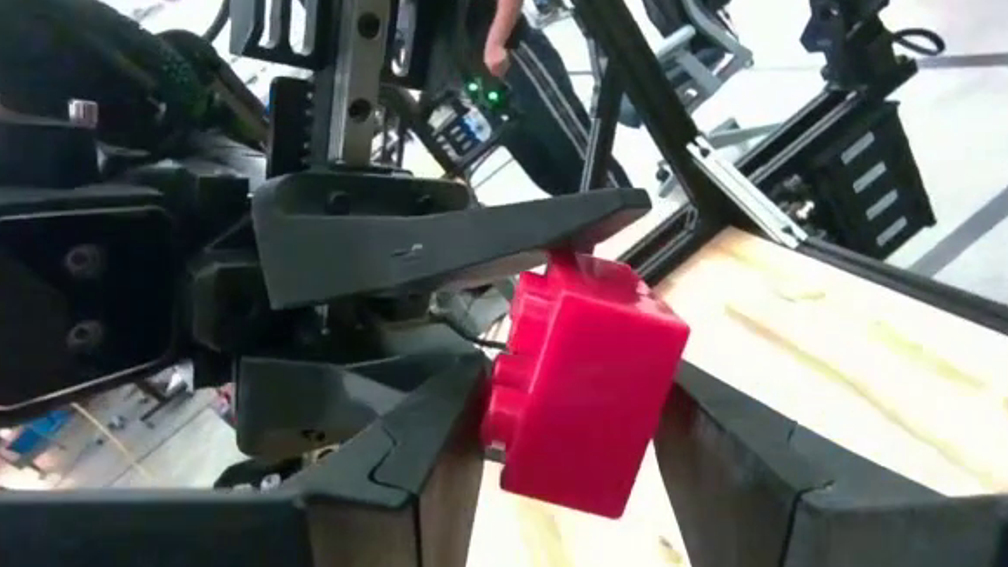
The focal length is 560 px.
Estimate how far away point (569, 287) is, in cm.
8.0
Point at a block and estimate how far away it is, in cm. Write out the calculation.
Position in the image: (581, 383)
Opposite edges: (495, 356), (661, 406)
Apparent size = sqrt((661 - 495)^2 + (406 - 356)^2) = 173 px
Actual size: about 2.6 cm
Depth = focal length * actual size / apparent size = 560 * 2.6 / 173 = 8.4 cm
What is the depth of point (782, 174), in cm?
66.3
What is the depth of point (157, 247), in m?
0.136
